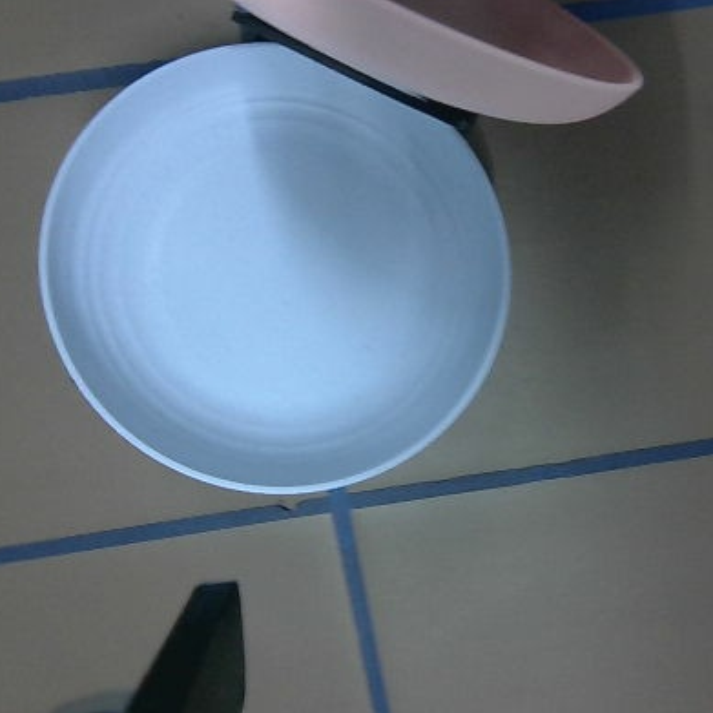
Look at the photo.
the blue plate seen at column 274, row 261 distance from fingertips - 28.6 centimeters.
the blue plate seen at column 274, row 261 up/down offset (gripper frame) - 4.3 centimeters up.
